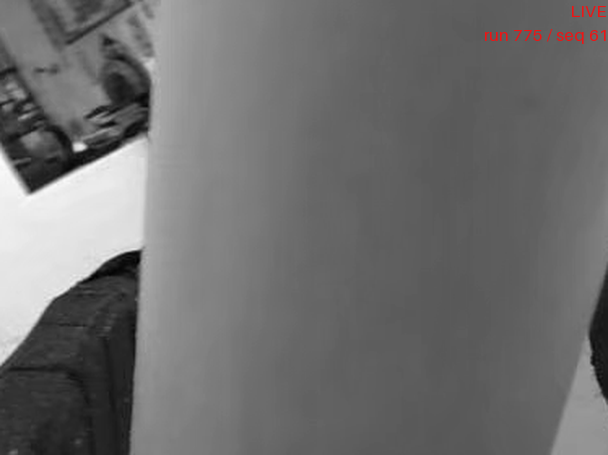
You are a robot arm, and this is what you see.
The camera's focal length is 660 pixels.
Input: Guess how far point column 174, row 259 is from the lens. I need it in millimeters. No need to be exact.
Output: 64 mm
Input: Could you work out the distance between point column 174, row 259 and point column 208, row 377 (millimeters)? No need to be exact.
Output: 12 mm
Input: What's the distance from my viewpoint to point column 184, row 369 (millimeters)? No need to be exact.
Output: 62 mm
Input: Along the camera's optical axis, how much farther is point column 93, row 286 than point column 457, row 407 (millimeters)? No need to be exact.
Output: 25 mm
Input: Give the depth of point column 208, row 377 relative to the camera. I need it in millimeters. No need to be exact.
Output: 61 mm
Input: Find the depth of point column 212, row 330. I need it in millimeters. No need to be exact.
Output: 60 mm
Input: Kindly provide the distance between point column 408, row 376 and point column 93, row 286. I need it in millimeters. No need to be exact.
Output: 45 mm
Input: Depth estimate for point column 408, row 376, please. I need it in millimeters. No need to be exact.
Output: 59 mm
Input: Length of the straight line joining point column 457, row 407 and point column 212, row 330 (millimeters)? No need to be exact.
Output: 23 mm
